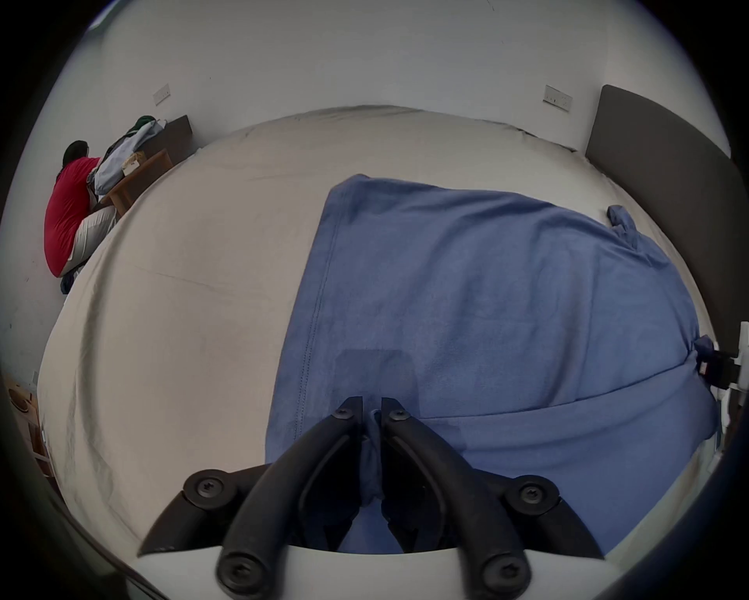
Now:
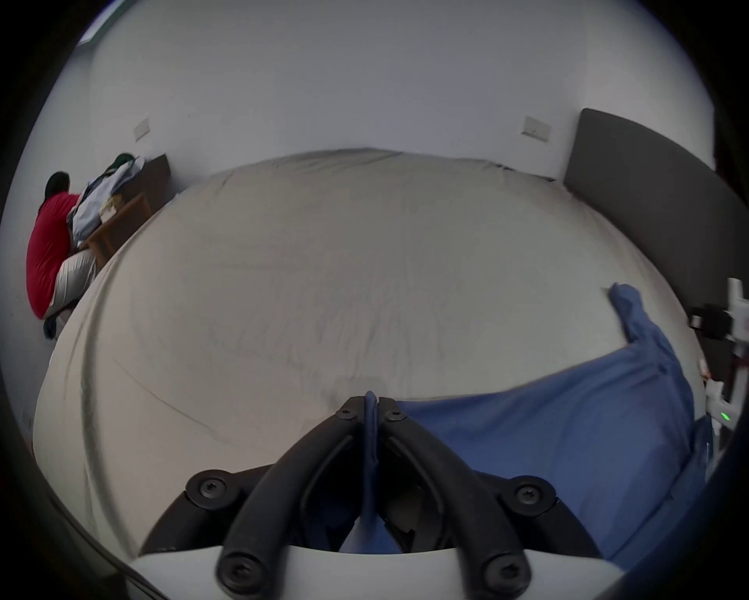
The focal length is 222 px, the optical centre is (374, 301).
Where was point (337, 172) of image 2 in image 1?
[357, 121]
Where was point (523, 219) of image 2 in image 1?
[537, 165]
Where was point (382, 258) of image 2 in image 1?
[396, 169]
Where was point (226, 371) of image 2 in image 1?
[237, 244]
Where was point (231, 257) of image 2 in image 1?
[253, 175]
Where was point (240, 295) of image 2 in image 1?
[259, 195]
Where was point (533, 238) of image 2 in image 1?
[545, 178]
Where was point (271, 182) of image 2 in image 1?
[293, 129]
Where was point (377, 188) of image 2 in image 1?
[395, 130]
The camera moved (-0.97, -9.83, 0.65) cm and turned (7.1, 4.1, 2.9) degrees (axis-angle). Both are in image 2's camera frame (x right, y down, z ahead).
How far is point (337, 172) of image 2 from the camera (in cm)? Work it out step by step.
In image 1: (357, 121)
Lens distortion: too large to triangulate
Depth: about 61.6 cm
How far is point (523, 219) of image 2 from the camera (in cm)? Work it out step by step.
In image 1: (537, 165)
Lens distortion: too large to triangulate
Depth: about 43.1 cm
